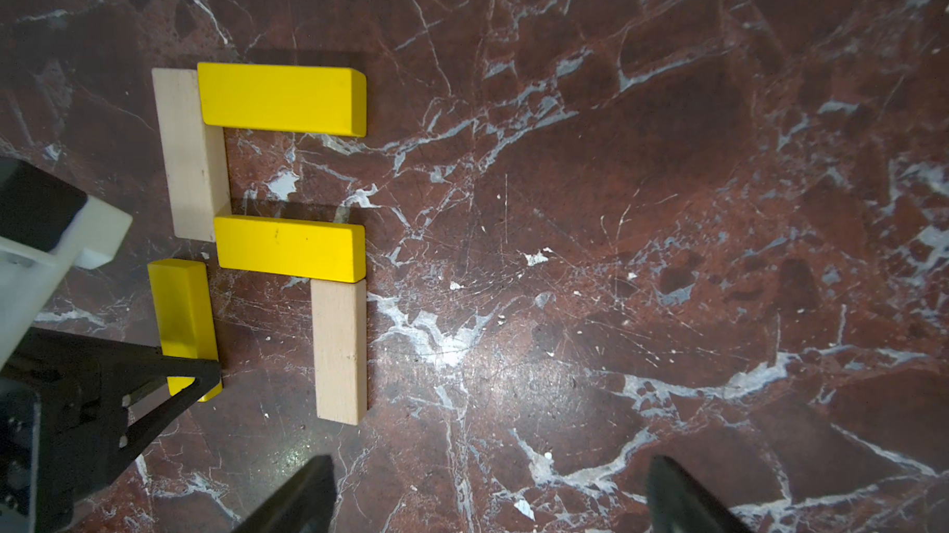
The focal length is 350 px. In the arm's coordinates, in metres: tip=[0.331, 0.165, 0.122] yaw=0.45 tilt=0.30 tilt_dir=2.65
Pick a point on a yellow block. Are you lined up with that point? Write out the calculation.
Yellow block: pixel (279, 98)
Spot straight below the gripper: (527, 315)
Gap right in the image ~ -0.133 m
Gap up in the image ~ 0.111 m
Image right, in the arm's axes = (cos(yaw), sin(yaw)) = (cos(0.45), sin(0.45)) = (0.900, 0.435)
Image up, in the arm's axes = (-sin(yaw), cos(yaw)) = (-0.435, 0.900)
Move = gap right * image right + gap up * image up = -0.133 * (0.900, 0.435) + 0.111 * (-0.435, 0.900) = (-0.168, 0.042) m
New position = tip + move = (0.331, 0.165) + (-0.168, 0.042) = (0.163, 0.207) m
Length of the move = sqrt((-0.168)**2 + 0.042**2) = 0.173 m
Lined up (within 0.02 m)? 0.173 >= 0.02, so no
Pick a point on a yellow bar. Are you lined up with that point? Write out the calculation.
Yellow bar: pixel (314, 249)
Spot straight below the gripper: (527, 315)
Gap right in the image ~ -0.122 m
Gap up in the image ~ 0.035 m
Image right, in the arm's axes = (cos(yaw), sin(yaw)) = (cos(0.45), sin(0.45)) = (0.900, 0.435)
Image up, in the arm's axes = (-sin(yaw), cos(yaw)) = (-0.435, 0.900)
Move = gap right * image right + gap up * image up = -0.122 * (0.900, 0.435) + 0.035 * (-0.435, 0.900) = (-0.125, -0.022) m
New position = tip + move = (0.331, 0.165) + (-0.125, -0.022) = (0.206, 0.143) m
Length of the move = sqrt((-0.125)**2 + (-0.022)**2) = 0.127 m
Lined up (within 0.02 m)? 0.127 >= 0.02, so no
